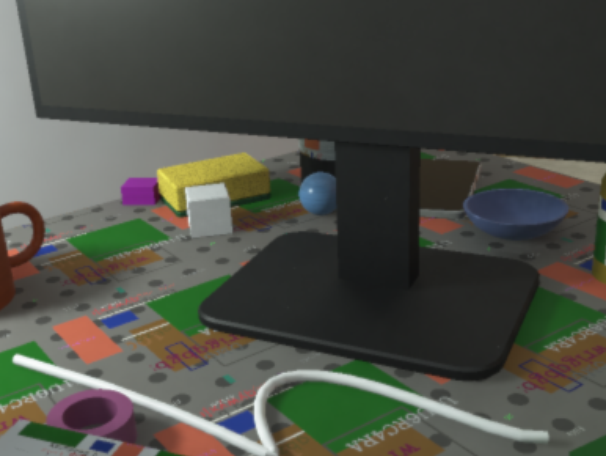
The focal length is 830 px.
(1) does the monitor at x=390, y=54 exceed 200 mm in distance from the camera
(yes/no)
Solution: yes
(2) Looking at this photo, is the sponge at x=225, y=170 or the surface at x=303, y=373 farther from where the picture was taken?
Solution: the sponge at x=225, y=170
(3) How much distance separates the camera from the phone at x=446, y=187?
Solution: 813 mm
